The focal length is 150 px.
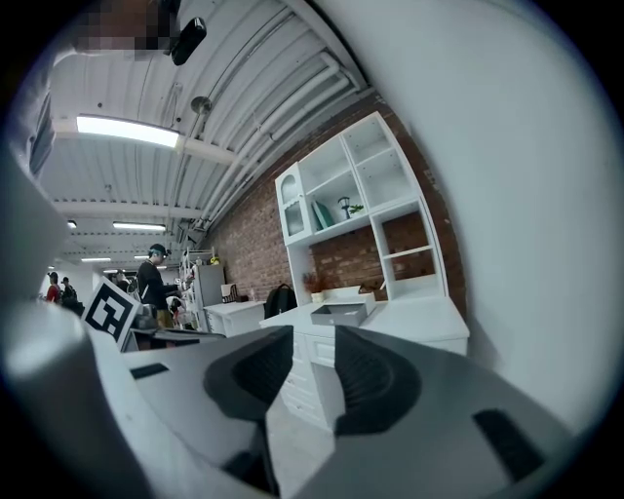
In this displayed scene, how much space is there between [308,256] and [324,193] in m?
0.585

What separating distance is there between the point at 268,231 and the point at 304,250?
0.748 metres

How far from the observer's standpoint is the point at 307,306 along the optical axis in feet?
3.604

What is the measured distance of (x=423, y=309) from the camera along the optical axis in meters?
0.498

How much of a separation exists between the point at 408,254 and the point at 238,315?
1801 mm

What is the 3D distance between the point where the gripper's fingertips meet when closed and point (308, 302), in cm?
117.1

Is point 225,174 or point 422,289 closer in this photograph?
point 422,289

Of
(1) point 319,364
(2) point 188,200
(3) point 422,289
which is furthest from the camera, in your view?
(2) point 188,200

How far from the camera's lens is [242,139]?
5.284 ft

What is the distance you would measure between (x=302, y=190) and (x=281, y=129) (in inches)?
35.10

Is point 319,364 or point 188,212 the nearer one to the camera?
point 319,364

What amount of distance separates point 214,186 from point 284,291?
2.497 m

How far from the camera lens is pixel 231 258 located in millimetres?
2560

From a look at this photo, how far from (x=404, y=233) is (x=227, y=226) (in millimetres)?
2939

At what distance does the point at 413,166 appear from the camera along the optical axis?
0.877 meters

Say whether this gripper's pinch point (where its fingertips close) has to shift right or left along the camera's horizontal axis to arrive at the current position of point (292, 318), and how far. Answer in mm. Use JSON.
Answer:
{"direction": "left", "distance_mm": 121}

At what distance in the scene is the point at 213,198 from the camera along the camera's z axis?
211.3 centimetres

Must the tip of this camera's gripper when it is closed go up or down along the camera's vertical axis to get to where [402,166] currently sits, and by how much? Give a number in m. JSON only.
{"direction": "up", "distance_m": 0.601}

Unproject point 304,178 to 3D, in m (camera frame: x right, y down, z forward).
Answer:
(-0.067, -0.589, 1.125)

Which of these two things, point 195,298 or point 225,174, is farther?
point 195,298

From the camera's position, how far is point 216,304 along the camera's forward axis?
7.806 ft

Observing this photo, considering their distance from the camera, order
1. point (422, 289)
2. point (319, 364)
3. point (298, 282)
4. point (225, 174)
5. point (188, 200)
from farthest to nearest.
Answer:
point (188, 200) > point (225, 174) > point (298, 282) > point (422, 289) > point (319, 364)

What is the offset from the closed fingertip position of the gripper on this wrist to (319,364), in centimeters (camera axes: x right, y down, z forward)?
(3.8, 49.1, 49.4)

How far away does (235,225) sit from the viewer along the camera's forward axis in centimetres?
244.9

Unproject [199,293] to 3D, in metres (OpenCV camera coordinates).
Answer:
(-2.088, 0.788, 2.264)

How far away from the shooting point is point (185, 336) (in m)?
0.139

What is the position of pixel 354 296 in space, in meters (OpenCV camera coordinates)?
(0.225, 0.248, 0.764)
